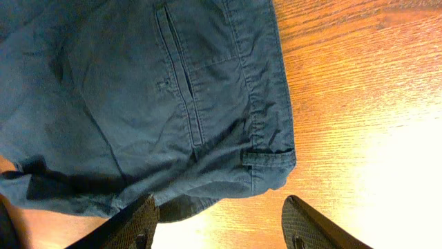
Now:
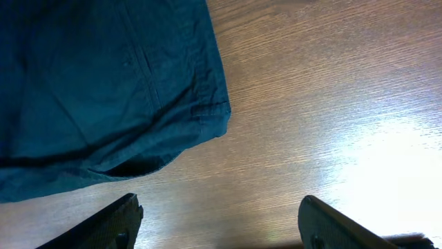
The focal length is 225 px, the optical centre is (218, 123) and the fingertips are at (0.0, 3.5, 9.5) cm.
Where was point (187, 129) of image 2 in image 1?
[235, 178]
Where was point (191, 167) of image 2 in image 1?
[232, 214]
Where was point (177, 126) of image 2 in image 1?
[221, 174]
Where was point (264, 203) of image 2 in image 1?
out of view
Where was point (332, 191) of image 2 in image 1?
out of view
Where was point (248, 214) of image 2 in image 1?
out of view
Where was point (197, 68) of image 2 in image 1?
[252, 97]
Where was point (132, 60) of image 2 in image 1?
[171, 80]
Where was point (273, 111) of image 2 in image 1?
[353, 167]
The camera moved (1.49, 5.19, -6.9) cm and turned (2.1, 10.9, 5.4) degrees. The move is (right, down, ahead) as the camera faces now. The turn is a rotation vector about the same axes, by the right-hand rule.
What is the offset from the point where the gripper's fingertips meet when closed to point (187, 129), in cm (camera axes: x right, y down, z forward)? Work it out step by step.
Match in image 1: (235, 178)
Lens distortion: small
Without the rotation = (235, 178) rotated by (-2.1, -10.9, -5.4) degrees = (198, 187)
Shift in y = 187 − 129 = 58 px
Pixels from centre = 187 − 123 = 64 px
Depth = (focal length × move down − pixels from centre × move ahead) ÷ shift = (225 × 5.19 − 64 × (-6.9)) ÷ 58 = (1167.75 − (-441.6)) ÷ 58 = 1609.35 ÷ 58 = 27.7 cm
Right of the camera = (x − centre x) × depth ÷ focal length = (187 − 218) × 27.7 ÷ 225 = -3.8 cm
Down from the camera = (y − centre y) × depth ÷ focal length = (129 − 123) × 27.7 ÷ 225 = 0.7 cm
Offset = (right, down, depth) − fingertips = (-3.8, 0.7, 27.7) − (0.0, 3.5, 9.5) = (-3.8, -2.8, 18.2) cm
Between the fingers? no
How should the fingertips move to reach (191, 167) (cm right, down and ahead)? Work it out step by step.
Match in image 1: (232, 214)
Lens distortion: small
Without the rotation = (232, 214) rotated by (-2.1, -10.9, -5.4) degrees = (198, 224)
Shift in y = 224 − 167 = 57 px
Pixels from centre = 224 − 123 = 101 px
Depth = (focal length × move down − pixels from centre × move ahead) ÷ shift = (225 × 5.19 − 101 × (-6.9)) ÷ 57 = (1167.75 − (-696.9)) ÷ 57 = 1864.65 ÷ 57 = 32.7 cm
Right of the camera = (x − centre x) × depth ÷ focal length = (191 − 218) × 32.7 ÷ 225 = -3.9 cm
Down from the camera = (y − centre y) × depth ÷ focal length = (167 − 123) × 32.7 ÷ 225 = 6.4 cm
Offset = (right, down, depth) − fingertips = (-3.9, 6.4, 32.7) − (0.0, 3.5, 9.5) = (-3.9, 2.9, 23.2) cm
Between the fingers? no
